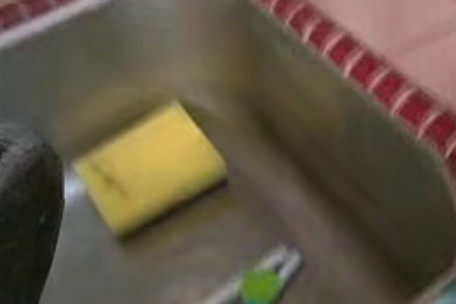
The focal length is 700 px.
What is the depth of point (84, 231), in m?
0.502
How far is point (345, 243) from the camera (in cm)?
43.3
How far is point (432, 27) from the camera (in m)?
0.357
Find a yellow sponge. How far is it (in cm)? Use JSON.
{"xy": [154, 166], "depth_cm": 49.8}
